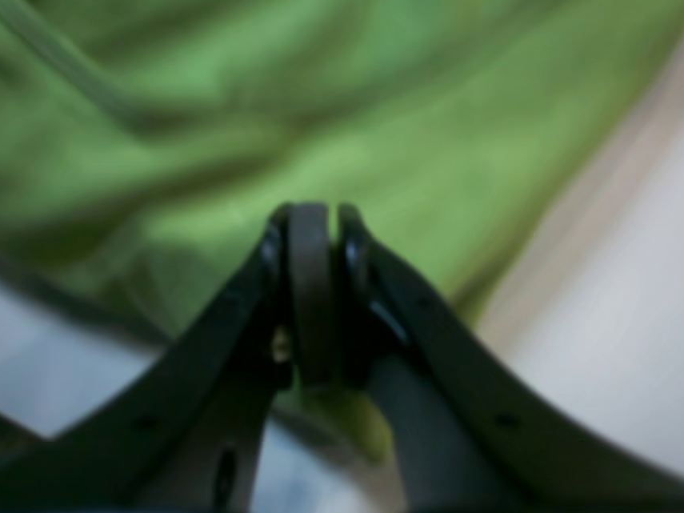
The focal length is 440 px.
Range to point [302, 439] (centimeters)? About 14.6 centimeters.
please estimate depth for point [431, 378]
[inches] About 2.6 inches.
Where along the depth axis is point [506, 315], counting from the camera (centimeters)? About 14.6 centimeters.
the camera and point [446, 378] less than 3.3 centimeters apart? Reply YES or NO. NO.
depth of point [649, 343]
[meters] About 0.140 meters.
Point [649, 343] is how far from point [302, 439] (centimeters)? About 11.6 centimeters.
